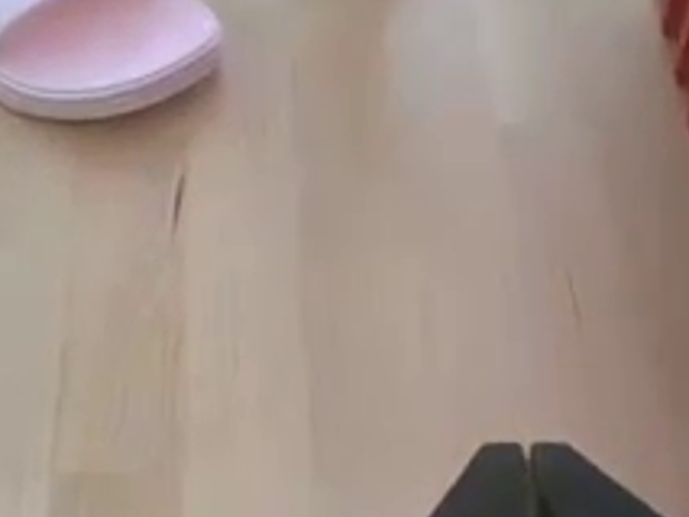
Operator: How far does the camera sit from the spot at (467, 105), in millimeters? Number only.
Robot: 501
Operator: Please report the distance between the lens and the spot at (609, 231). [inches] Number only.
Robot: 18.2
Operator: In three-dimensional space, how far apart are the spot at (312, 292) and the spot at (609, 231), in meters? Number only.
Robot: 0.135
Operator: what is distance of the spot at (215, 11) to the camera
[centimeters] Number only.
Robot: 52.9
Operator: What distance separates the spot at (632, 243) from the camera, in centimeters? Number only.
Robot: 45.8
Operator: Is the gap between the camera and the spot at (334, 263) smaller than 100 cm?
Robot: yep
